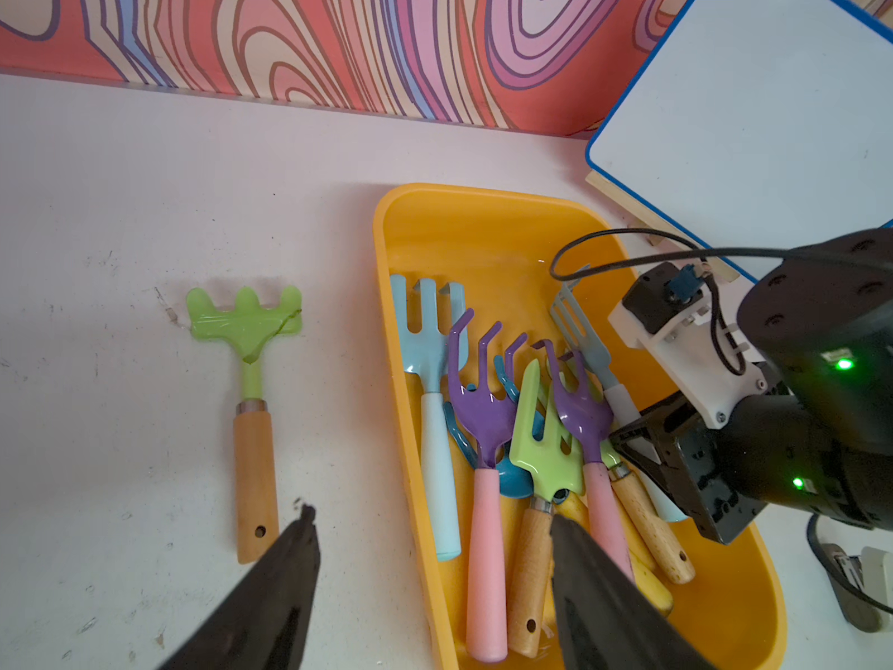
how do i move the hand so it points straight at the yellow-orange storage box near (485, 232), left/right and up/down
Report lengths in centimetres.

Move 5.3cm right and 0.3cm up.

Which way should the end effector shift to line up with the wooden handle near (255, 475), left or right?

Left, that's it.

What's the z-distance of the yellow-orange storage box near (485, 232) from the camera? Report lengths in centimetres.

Maybe 36.1cm.

